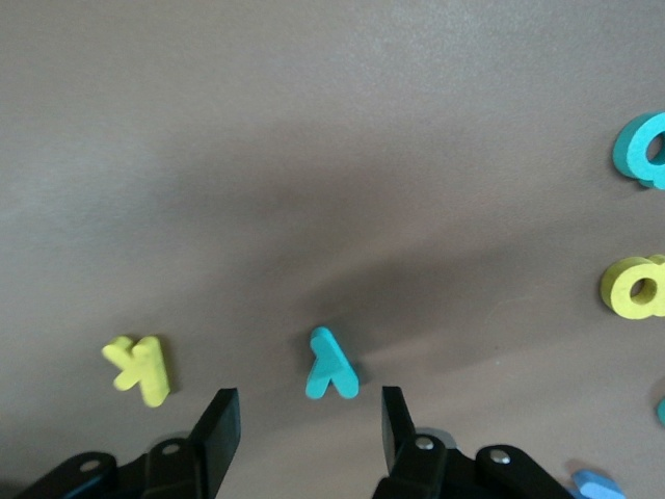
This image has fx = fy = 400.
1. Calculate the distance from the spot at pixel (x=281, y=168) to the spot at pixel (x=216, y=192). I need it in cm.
Close to 2.8 cm.
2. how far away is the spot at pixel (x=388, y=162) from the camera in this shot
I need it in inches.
Around 6.1 in.
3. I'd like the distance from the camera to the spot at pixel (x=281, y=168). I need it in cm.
Estimated at 15.6 cm.
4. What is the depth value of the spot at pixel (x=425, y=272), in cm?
The depth is 16.8 cm.
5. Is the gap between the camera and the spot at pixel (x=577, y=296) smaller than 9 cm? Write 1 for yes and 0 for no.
0
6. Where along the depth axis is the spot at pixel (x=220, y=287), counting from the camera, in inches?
Depth: 6.9 in.
